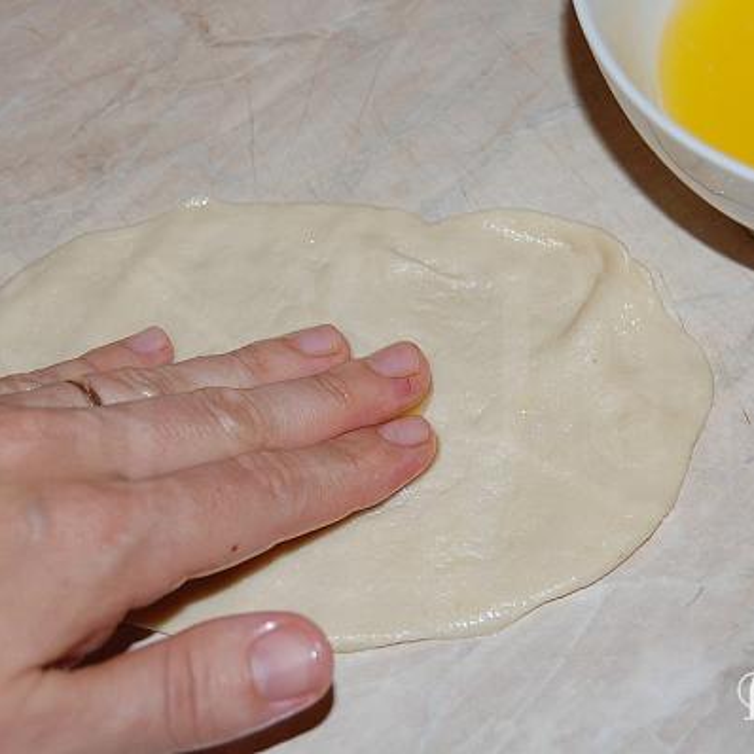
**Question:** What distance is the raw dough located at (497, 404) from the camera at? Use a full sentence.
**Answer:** In camera coordinates, the raw dough located at (497, 404) has a depth of 42.0 cm.

